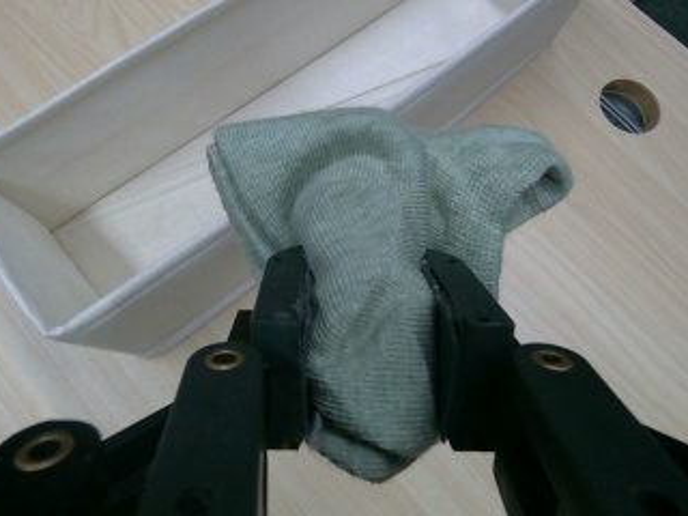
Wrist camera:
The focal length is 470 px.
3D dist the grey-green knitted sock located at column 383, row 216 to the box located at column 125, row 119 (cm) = 21.7
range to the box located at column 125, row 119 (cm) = 25.5
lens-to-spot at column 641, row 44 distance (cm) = 39.7
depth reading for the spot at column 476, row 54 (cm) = 25.4
